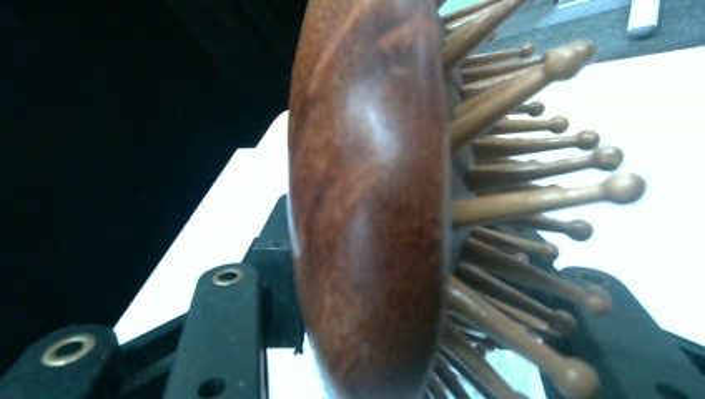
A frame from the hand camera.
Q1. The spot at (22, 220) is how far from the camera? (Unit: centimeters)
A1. 88.1

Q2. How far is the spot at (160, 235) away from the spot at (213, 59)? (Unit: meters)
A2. 0.587

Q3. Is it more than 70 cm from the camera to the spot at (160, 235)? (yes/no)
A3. yes

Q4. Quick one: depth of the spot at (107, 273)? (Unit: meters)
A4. 1.032

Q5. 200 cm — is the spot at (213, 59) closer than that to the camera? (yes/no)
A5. yes

